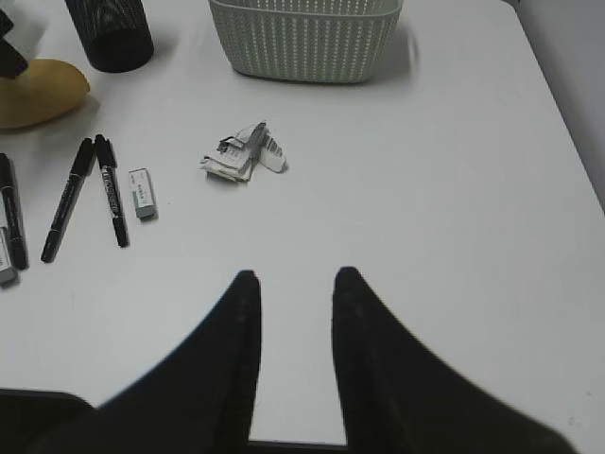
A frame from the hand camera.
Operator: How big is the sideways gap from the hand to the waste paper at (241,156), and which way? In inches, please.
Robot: left: 1.9 inches
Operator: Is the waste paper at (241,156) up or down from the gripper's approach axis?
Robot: down
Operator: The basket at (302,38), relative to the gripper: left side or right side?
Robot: right
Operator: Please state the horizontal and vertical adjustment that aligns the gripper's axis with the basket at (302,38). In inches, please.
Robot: right: 0.4 inches, up: 1.5 inches
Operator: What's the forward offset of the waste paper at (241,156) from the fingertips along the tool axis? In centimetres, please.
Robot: 30.8 centimetres
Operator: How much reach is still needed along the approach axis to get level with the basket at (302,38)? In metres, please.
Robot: 0.391 metres
